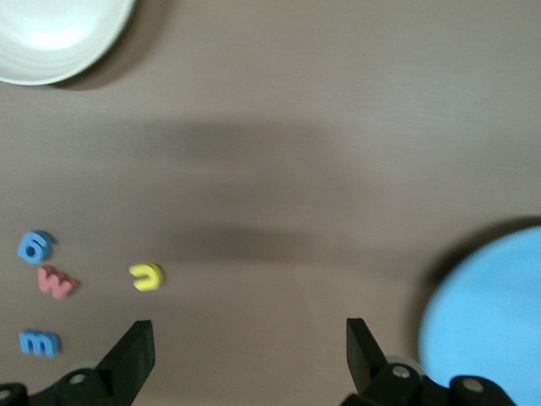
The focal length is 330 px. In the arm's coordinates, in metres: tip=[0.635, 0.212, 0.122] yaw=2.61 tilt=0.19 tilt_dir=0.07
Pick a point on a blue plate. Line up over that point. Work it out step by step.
Blue plate: pixel (485, 312)
Spot straight below the gripper: (280, 242)
Offset right in the picture ≈ 0.171 m
Offset up in the picture ≈ -0.054 m
Picture right, in the arm's axes = (cos(yaw), sin(yaw)) = (cos(2.61), sin(2.61)) = (-0.862, 0.507)
Picture up, in the arm's axes = (-sin(yaw), cos(yaw)) = (-0.507, -0.862)
Move = offset right × picture right + offset up × picture up = 0.171 × (-0.862, 0.507) + (-0.054) × (-0.507, -0.862) = (-0.120, 0.133) m
Goal = tip + move = (0.635, 0.212) + (-0.120, 0.133) = (0.515, 0.345) m
Distance to move = √((-0.120)² + 0.133²) = 0.179 m
Lined up before moving (within 0.02 m)? 0.179 ≥ 0.02, so no
